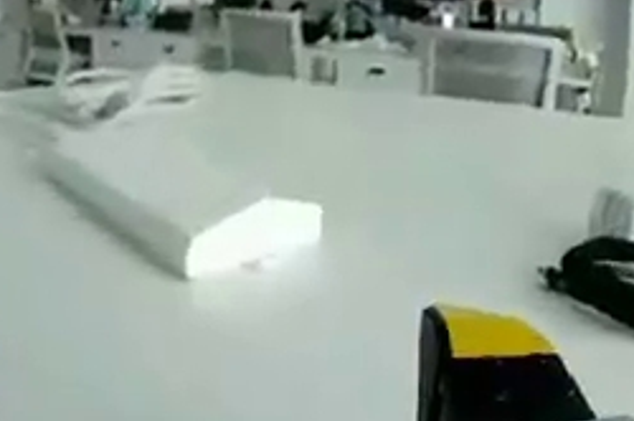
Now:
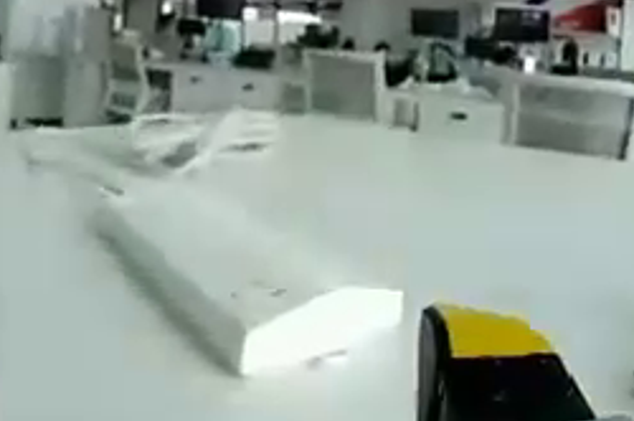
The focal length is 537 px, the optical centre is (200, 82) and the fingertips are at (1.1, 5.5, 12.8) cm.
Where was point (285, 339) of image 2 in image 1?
[226, 244]
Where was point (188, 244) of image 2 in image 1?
[128, 177]
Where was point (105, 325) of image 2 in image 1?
[63, 250]
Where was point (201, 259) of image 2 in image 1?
[141, 187]
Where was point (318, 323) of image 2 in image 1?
[253, 231]
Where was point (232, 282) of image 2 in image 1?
[172, 200]
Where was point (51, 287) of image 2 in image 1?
[11, 224]
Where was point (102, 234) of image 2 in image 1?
[48, 177]
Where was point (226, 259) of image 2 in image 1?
[165, 185]
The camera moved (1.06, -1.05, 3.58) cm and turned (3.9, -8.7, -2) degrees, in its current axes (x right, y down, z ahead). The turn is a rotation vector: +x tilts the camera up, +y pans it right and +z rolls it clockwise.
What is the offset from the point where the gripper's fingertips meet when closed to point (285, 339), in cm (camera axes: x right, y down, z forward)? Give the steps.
Same point in image 1: (226, 244)
Lens distortion: too large to triangulate
Depth ≈ 20.9 cm
Right of the camera ≈ 3.7 cm
Down from the camera ≈ 11.0 cm
Offset = (right, down, depth) - fingertips = (3.7, 11.0, 20.9) - (1.1, 5.5, 12.8) = (2.6, 5.5, 8.1) cm
Between the fingers? no
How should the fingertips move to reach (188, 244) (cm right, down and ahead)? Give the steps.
Same point in image 1: (128, 177)
Lens distortion: too large to triangulate
Depth ≈ 29.7 cm
Right of the camera ≈ -0.7 cm
Down from the camera ≈ 9.3 cm
Offset = (right, down, depth) - fingertips = (-0.7, 9.3, 29.7) - (1.1, 5.5, 12.8) = (-1.8, 3.8, 16.9) cm
Between the fingers? no
